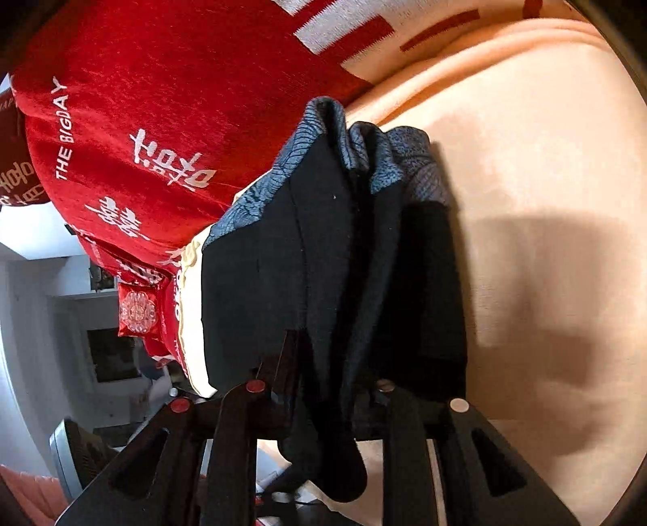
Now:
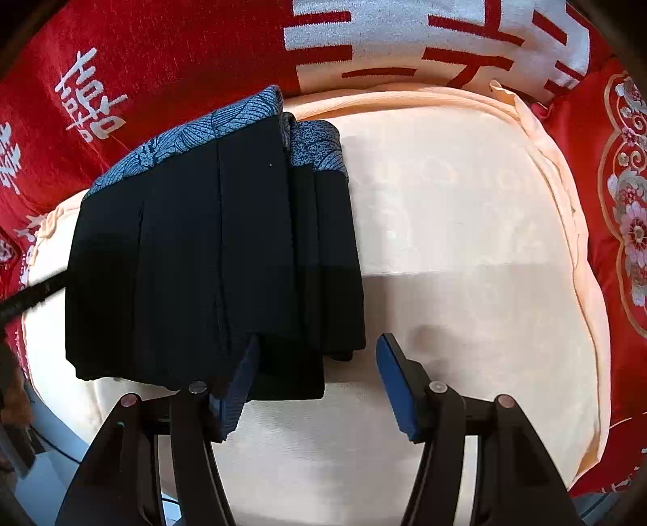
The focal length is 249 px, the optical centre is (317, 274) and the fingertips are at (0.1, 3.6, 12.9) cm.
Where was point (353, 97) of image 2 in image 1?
[427, 73]
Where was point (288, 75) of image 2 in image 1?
[340, 76]
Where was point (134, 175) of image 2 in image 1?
[246, 225]
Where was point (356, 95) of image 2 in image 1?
[430, 69]
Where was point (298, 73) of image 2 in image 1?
[348, 69]
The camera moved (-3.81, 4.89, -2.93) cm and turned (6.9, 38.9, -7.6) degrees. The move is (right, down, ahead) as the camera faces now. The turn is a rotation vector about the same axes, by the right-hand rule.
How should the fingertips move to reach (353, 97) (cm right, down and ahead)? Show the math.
Match in image 1: (427, 73)
Lens distortion: too large to triangulate
Estimated depth ≈ 19.3 cm
Right of the camera ≈ 3.5 cm
Down from the camera ≈ -17.0 cm
Offset = (right, down, depth) - fingertips = (3.5, -17.0, 19.3) - (0.1, 3.6, 12.9) = (3.4, -20.6, 6.4) cm
Would closing now pinch that exact spot? no
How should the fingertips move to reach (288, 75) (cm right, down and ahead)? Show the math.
Match in image 1: (340, 76)
Lens distortion: too large to triangulate
Estimated depth ≈ 17.6 cm
Right of the camera ≈ -2.7 cm
Down from the camera ≈ -18.6 cm
Offset = (right, down, depth) - fingertips = (-2.7, -18.6, 17.6) - (0.1, 3.6, 12.9) = (-2.8, -22.2, 4.7) cm
Would closing now pinch that exact spot? no
